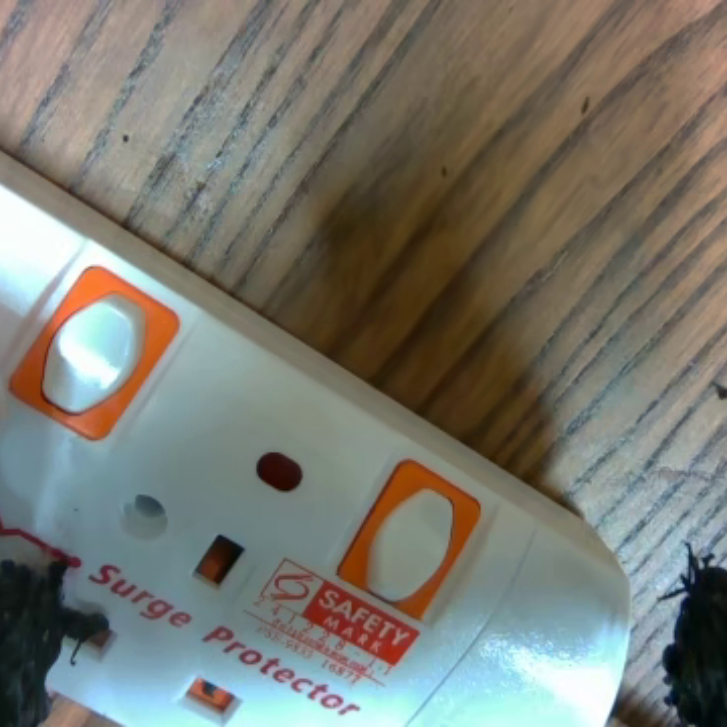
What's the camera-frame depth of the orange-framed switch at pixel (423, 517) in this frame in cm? 10.2 cm
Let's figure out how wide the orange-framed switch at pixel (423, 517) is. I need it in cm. 1.6 cm
